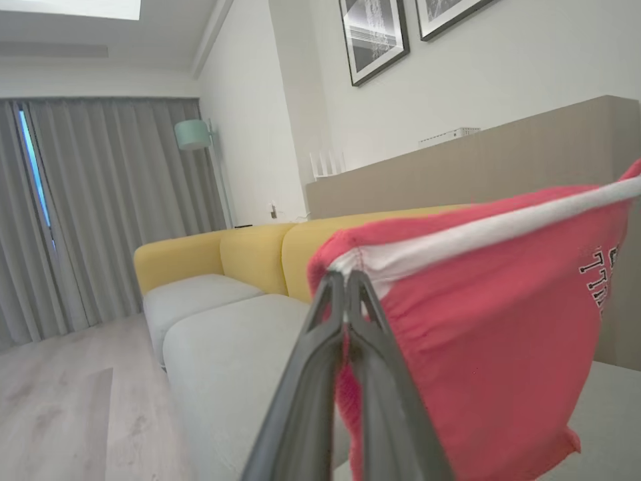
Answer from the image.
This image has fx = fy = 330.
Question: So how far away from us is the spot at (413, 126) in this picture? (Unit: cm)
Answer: 152.5 centimetres

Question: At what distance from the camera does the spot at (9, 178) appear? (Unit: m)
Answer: 2.733 metres

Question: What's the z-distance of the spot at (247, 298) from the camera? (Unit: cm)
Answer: 163.6 centimetres

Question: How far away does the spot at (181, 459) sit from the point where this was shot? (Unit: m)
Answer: 1.038 metres

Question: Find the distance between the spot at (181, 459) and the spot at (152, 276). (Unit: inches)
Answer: 68.8 inches

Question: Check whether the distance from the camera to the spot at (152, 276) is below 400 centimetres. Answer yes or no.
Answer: Yes

